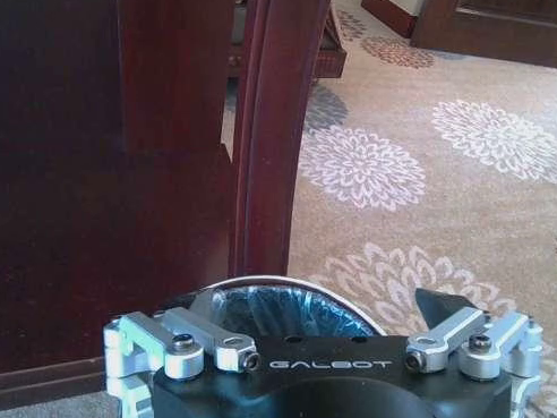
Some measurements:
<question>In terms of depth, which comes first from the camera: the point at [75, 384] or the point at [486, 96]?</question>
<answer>the point at [75, 384]</answer>
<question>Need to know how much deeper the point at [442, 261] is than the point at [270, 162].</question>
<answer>approximately 37 cm</answer>
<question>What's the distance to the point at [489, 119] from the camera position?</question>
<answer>approximately 136 cm</answer>
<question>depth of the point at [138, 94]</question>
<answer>approximately 75 cm</answer>
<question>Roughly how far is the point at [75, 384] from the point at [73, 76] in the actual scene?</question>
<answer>approximately 45 cm</answer>
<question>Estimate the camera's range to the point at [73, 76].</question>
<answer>approximately 69 cm</answer>
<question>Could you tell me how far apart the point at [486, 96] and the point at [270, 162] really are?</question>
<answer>approximately 130 cm</answer>
